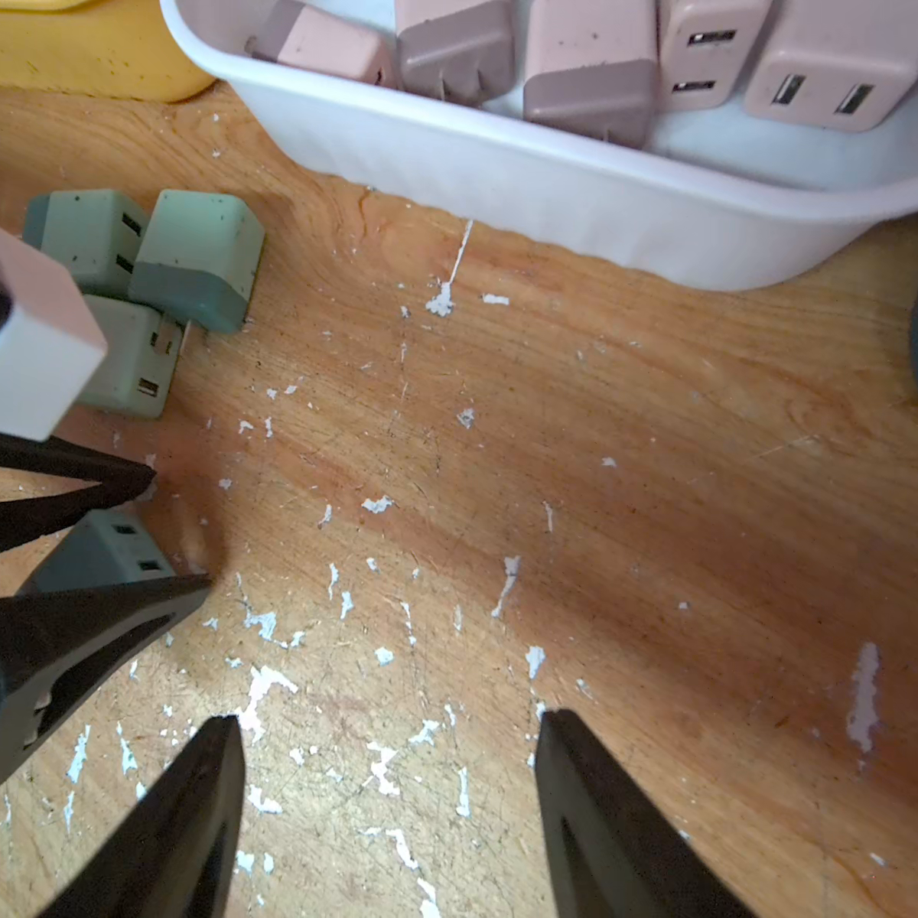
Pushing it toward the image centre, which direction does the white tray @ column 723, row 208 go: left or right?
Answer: Left
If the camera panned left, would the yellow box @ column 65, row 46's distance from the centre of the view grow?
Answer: No
